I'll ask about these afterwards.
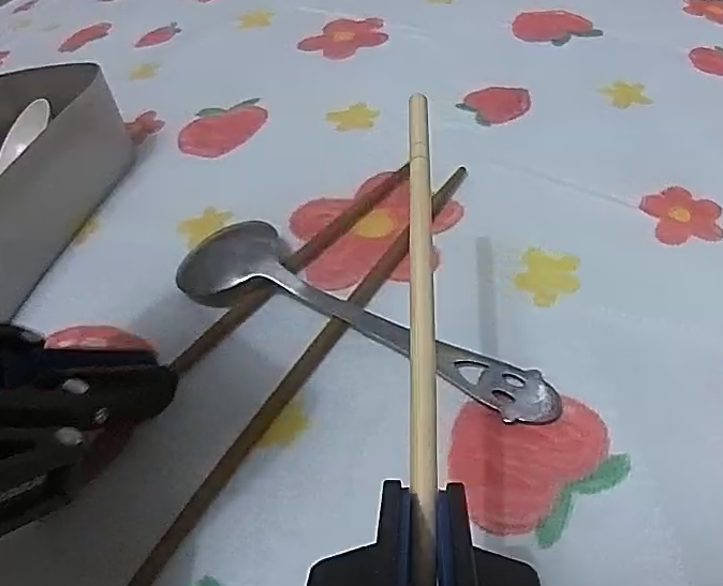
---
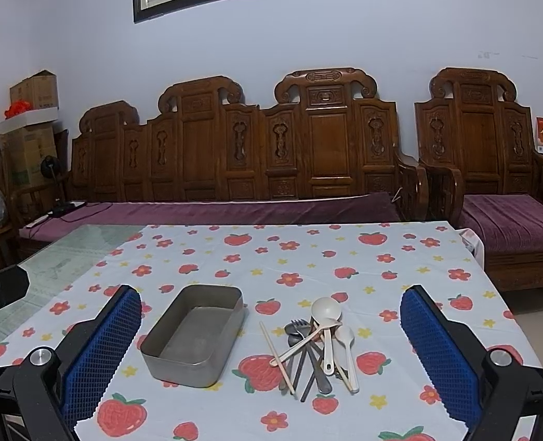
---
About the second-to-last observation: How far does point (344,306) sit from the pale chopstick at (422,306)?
~9.0 cm
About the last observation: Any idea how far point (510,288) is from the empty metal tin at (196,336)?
~108.4 cm
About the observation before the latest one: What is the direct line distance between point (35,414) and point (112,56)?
~38.5 cm
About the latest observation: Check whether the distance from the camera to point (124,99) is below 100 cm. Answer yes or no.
No
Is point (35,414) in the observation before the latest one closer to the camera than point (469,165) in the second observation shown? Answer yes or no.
Yes
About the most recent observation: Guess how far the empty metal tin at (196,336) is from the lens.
~53.8 cm
